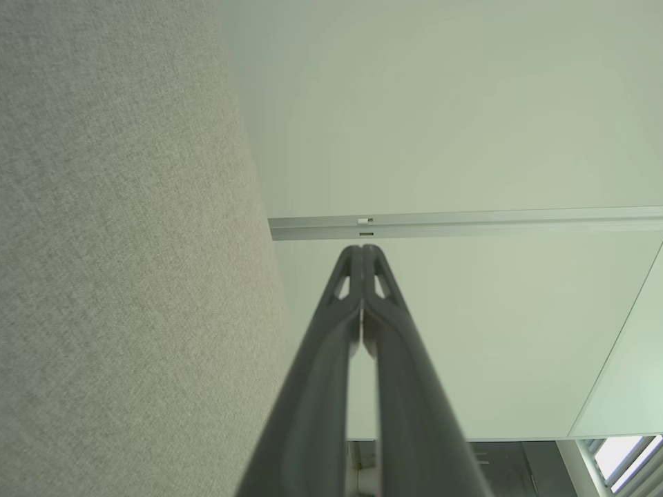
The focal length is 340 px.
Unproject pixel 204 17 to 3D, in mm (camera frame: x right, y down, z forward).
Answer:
(-112, -206, 293)

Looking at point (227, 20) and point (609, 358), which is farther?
point (609, 358)

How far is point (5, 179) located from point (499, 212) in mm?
820

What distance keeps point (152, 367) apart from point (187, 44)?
0.790 feet

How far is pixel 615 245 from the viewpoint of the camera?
2.536 feet

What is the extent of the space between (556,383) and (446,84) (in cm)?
104.9

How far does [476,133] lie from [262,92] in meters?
0.441

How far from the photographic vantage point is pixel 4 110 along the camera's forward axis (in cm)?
13.3

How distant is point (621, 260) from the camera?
79.5 centimetres

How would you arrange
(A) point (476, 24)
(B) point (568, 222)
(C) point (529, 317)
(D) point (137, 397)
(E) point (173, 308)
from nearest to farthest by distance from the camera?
(D) point (137, 397), (E) point (173, 308), (A) point (476, 24), (B) point (568, 222), (C) point (529, 317)

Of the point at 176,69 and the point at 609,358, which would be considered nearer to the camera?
the point at 176,69

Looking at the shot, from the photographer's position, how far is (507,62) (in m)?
0.582

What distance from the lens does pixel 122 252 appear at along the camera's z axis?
19.5 centimetres

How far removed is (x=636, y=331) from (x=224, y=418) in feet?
3.774

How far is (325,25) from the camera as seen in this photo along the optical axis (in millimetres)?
587

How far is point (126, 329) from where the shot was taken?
19.8 centimetres

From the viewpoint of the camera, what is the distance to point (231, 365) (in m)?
0.325

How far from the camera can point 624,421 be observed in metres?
1.149

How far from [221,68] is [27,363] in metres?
0.291

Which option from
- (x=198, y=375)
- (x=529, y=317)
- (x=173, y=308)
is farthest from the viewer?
(x=529, y=317)

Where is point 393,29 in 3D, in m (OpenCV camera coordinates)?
(0.112, -0.394, 0.577)

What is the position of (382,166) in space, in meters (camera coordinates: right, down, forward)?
(0.116, -0.183, 0.727)

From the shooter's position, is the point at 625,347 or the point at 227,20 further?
the point at 625,347
